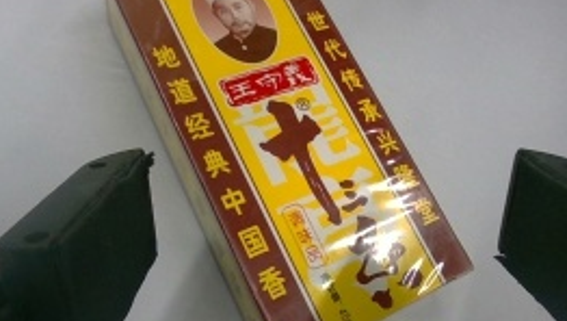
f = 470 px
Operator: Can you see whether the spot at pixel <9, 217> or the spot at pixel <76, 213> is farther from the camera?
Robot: the spot at pixel <9, 217>
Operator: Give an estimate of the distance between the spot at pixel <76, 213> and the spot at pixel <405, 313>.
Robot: 4.0 in
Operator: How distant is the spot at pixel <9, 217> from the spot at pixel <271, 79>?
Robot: 3.1 in
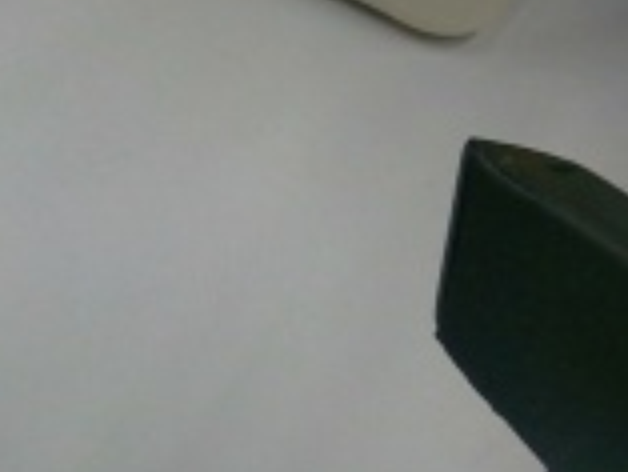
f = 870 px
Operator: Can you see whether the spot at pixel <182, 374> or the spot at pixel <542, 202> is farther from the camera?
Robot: the spot at pixel <182, 374>
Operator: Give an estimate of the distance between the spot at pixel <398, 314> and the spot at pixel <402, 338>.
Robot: 0.3 in
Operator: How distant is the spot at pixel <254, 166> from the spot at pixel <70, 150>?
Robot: 2.2 in
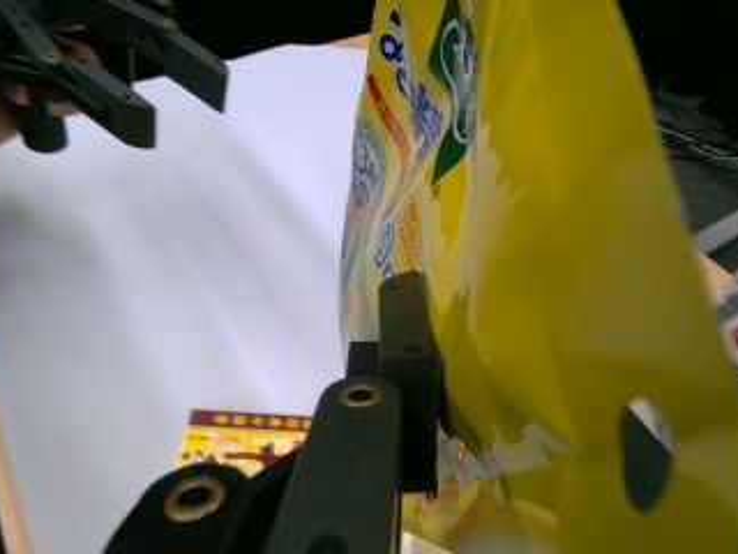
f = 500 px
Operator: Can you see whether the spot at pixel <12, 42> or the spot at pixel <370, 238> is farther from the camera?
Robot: the spot at pixel <12, 42>
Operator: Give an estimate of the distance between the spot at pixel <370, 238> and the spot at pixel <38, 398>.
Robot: 11.2 in
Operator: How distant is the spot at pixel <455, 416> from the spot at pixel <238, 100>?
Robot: 21.6 in
